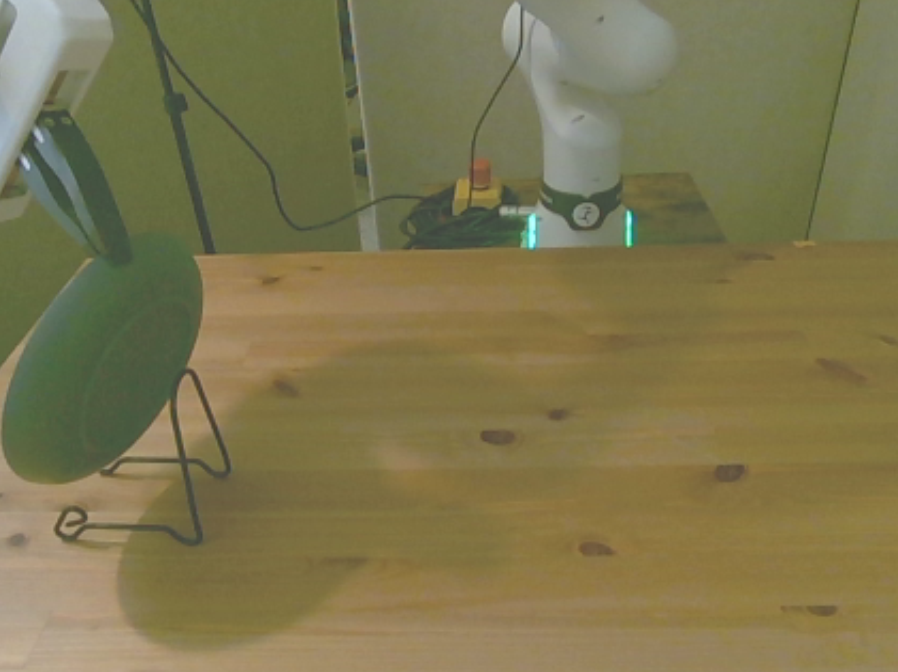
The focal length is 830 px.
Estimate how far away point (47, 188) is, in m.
0.531
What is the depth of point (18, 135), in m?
0.522
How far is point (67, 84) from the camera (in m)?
0.517
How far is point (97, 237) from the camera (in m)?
0.519
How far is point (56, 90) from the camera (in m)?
0.516
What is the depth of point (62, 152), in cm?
51.8
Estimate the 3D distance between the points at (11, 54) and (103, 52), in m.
0.055
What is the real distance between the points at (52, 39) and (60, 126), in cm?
6.4
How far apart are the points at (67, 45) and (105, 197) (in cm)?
9.7
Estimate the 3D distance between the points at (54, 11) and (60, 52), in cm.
2.2
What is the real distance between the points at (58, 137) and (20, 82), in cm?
3.8
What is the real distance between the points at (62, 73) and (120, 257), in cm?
11.5
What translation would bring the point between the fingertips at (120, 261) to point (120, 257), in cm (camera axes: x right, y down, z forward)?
0.3, -0.2, -0.8
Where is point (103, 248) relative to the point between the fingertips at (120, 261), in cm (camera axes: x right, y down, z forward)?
-0.5, -0.7, -1.3
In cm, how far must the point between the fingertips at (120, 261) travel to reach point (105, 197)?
4.2
